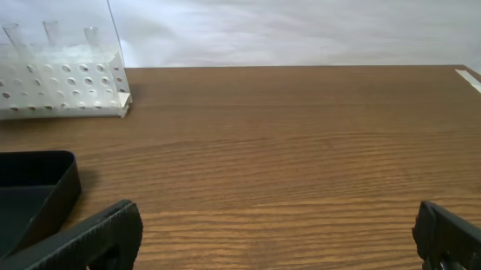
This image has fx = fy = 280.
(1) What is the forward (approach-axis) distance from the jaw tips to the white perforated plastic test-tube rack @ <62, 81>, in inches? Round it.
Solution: Around 11 inches
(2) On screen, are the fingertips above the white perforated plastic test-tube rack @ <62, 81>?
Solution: No
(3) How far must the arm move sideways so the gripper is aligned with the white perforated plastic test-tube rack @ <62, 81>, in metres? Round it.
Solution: Left: 0.32 metres
